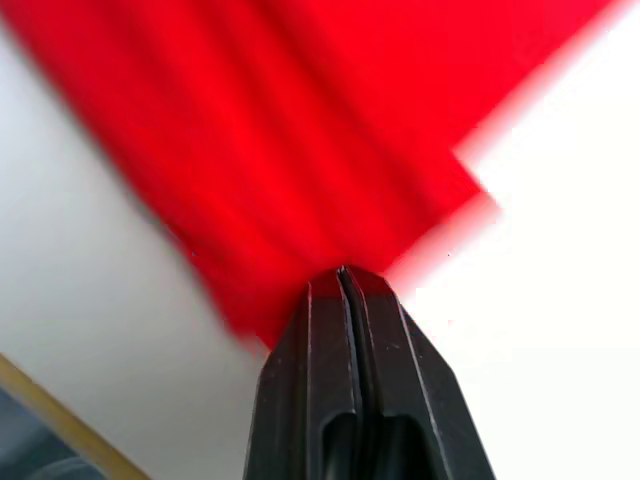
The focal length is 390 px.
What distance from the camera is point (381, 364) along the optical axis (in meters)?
0.06

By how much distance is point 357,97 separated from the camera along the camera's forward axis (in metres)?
0.09

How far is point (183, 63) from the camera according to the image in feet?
0.28

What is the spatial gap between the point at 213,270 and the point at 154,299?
18 millimetres

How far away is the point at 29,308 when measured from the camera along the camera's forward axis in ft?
0.30

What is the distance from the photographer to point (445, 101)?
3.72 inches

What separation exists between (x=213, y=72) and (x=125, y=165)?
0.03 m

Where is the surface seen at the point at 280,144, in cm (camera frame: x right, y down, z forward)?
(-1.0, -2.1, 9.0)

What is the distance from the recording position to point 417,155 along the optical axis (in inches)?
3.65

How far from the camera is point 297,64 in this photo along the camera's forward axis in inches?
3.54

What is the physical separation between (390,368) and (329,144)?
0.173 feet

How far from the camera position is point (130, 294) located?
9.3 cm

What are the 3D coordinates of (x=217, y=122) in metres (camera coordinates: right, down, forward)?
(-0.023, -0.026, 0.088)

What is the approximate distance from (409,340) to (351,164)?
44mm

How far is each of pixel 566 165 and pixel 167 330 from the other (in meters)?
0.11

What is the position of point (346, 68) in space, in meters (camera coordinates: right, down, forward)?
(0.006, -0.039, 0.091)

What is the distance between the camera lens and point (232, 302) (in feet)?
0.29
